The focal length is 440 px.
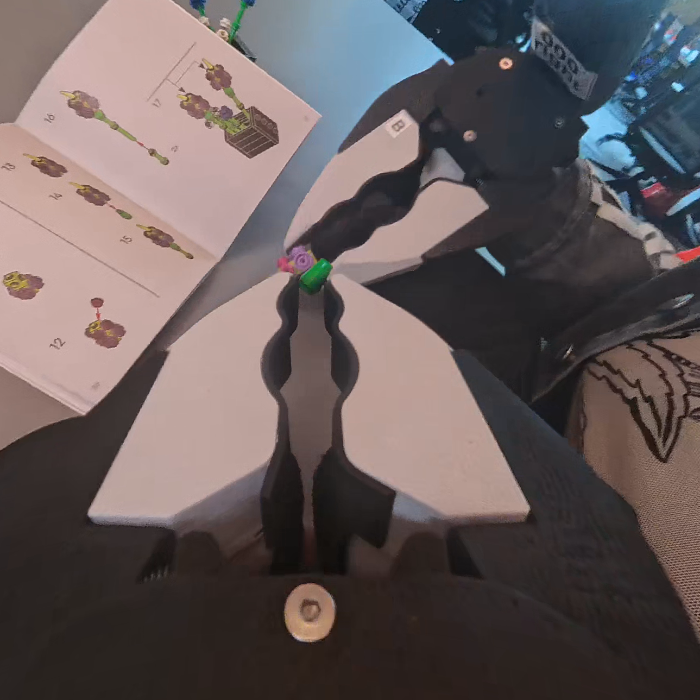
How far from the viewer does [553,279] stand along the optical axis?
306mm

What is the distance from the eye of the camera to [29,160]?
0.600 ft

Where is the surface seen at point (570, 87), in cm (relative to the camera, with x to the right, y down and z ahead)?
(10.0, -12.2, 19.9)

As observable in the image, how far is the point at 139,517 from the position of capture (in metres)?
0.064

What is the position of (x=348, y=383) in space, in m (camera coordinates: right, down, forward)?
(-0.001, 0.006, 0.100)

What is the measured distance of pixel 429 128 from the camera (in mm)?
220

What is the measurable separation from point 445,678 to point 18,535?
0.188 ft

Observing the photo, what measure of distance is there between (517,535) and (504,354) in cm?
24.2

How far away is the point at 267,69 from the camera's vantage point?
13.55 inches

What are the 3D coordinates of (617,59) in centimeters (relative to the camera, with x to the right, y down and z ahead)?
(10.0, -11.1, 16.4)

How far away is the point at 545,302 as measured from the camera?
0.323 meters

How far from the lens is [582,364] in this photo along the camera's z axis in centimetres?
29.2

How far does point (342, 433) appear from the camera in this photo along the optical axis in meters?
0.078

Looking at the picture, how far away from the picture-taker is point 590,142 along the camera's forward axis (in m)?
3.689
